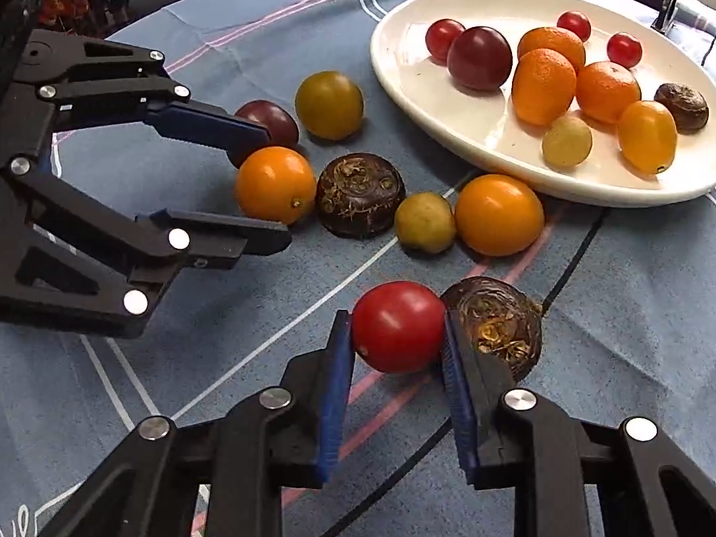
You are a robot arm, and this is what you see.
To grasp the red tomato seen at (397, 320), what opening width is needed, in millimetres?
26 millimetres.

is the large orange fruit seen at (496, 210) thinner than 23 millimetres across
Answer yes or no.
No.

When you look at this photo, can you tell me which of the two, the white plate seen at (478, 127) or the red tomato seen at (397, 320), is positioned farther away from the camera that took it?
The white plate.

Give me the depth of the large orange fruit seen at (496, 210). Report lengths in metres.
0.160 metres.

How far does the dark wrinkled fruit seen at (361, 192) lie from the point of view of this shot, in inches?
7.1 inches.

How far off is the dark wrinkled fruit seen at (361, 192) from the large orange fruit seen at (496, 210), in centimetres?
5.9 centimetres.

